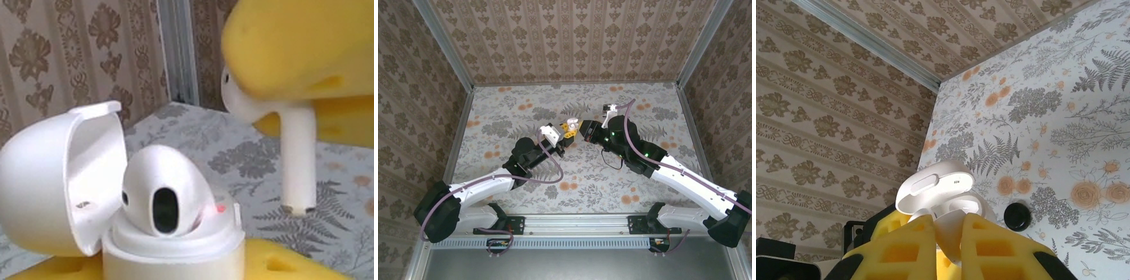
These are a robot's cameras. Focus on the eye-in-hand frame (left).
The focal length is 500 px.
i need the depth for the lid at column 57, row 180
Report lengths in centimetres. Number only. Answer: 6.6
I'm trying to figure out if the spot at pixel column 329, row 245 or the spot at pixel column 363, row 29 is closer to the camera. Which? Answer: spot at pixel column 363, row 29
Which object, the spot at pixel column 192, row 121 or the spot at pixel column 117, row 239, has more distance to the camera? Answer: spot at pixel column 192, row 121
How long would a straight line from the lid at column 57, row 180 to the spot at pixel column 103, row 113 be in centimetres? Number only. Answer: 2.2
